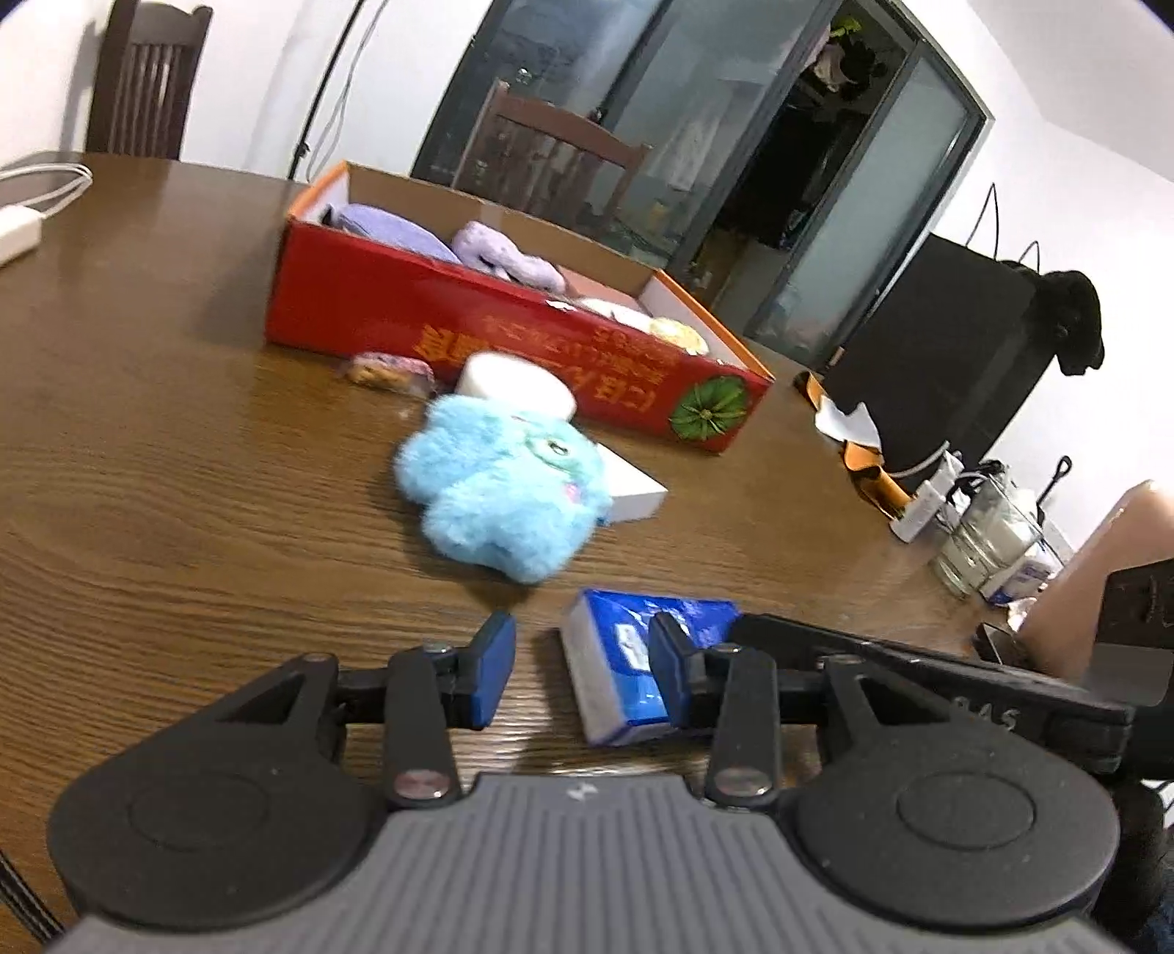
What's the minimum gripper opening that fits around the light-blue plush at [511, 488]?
3.3 inches

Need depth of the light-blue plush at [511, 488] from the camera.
8.0 inches

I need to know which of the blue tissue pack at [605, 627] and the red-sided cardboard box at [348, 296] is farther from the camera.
the red-sided cardboard box

